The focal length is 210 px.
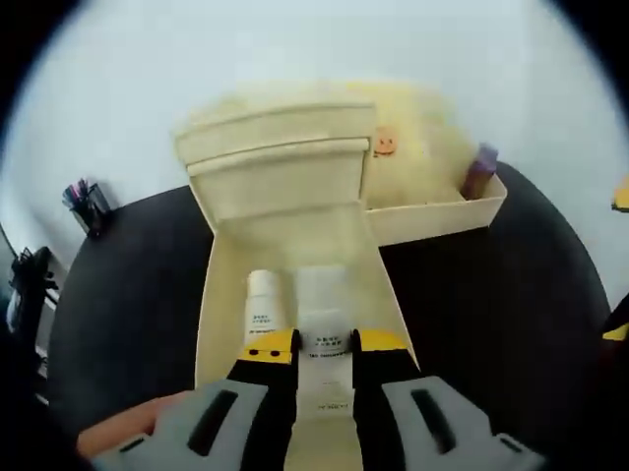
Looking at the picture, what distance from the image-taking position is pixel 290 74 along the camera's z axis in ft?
0.79

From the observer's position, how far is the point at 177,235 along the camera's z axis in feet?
0.82

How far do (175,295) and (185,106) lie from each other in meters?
0.29

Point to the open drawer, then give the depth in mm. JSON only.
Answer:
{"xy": [219, 295], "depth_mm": 141}

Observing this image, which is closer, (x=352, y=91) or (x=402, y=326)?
(x=402, y=326)

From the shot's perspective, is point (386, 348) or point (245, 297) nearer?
point (386, 348)

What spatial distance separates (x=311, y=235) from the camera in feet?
0.62

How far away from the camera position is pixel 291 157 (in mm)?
133

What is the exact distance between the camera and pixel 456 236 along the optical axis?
0.721 ft

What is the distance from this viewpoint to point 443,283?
7.03 inches

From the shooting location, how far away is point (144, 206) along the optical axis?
0.32 metres

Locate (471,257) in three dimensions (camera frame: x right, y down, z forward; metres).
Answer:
(0.186, 0.026, 0.196)

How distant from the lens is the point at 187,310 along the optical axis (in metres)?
0.17

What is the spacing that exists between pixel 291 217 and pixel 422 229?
0.14m

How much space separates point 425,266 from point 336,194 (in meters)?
0.12

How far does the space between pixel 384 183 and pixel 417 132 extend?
0.11 m

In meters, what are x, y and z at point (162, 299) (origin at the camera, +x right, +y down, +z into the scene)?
(-0.170, 0.071, 0.180)

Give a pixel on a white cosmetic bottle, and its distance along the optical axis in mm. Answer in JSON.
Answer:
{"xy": [324, 324], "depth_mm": 104}

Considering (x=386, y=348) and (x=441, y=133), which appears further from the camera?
(x=441, y=133)
